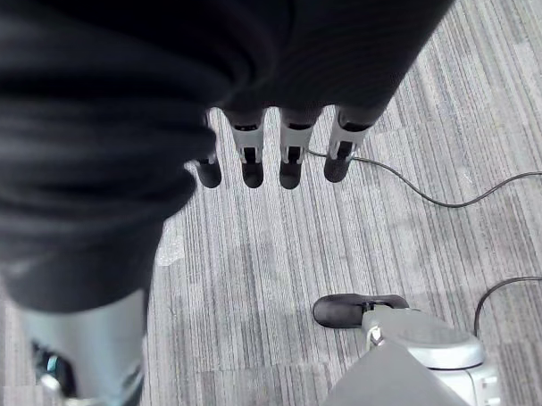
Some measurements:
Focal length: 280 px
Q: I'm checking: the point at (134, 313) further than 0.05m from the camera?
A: Yes
